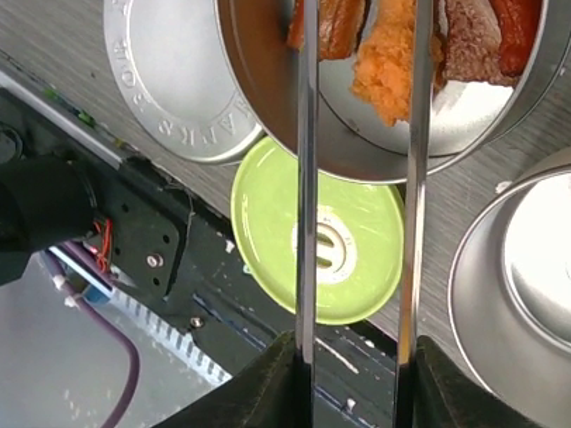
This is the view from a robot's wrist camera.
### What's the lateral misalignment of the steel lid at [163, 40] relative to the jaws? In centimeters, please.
Something like 11.1 centimeters left.

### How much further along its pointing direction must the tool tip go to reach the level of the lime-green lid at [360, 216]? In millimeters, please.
Roughly 134 millimeters.

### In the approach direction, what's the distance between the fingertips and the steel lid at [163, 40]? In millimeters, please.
Estimated 220 millimeters.

